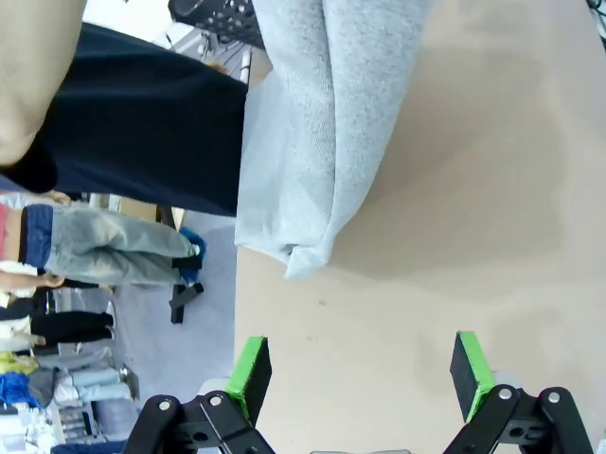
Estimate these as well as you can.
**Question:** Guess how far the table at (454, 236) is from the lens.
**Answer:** 36.6 cm.

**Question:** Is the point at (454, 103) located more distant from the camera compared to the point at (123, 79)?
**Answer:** Nope.

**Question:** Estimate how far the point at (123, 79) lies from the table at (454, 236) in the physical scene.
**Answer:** 53.1 cm.

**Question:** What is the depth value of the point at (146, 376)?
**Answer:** 259.7 cm.

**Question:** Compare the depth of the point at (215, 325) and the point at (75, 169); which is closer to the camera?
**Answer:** The point at (75, 169).

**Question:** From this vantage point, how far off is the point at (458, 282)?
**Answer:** 35.9 cm.

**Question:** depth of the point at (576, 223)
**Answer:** 27.7 cm.

